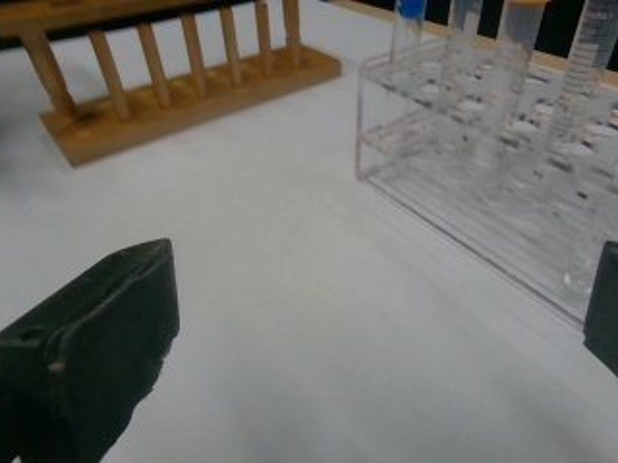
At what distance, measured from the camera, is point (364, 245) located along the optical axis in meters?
0.221

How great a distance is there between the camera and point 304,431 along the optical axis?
0.151 metres

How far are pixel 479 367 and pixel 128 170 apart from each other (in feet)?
0.801

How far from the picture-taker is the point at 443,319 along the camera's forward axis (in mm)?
183

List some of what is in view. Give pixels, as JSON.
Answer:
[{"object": "clear rack", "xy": [508, 193]}]

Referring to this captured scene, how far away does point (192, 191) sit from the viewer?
26.5 cm

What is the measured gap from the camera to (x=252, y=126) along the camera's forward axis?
32.7cm

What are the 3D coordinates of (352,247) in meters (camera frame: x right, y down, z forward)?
(0.023, 0.009, 0.221)

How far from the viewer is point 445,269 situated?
0.206 metres

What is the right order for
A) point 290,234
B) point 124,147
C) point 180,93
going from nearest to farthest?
point 290,234 < point 124,147 < point 180,93

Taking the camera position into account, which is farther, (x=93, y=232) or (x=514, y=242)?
(x=93, y=232)

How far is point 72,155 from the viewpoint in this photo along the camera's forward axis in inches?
11.21

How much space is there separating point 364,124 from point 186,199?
14.7 centimetres

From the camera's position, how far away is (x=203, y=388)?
166 mm

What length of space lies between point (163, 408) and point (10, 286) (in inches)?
4.34

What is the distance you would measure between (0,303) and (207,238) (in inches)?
3.83

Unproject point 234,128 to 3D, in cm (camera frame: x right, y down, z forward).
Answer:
(-5.6, -7.9, 32.5)

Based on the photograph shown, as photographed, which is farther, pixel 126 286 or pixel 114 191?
pixel 114 191
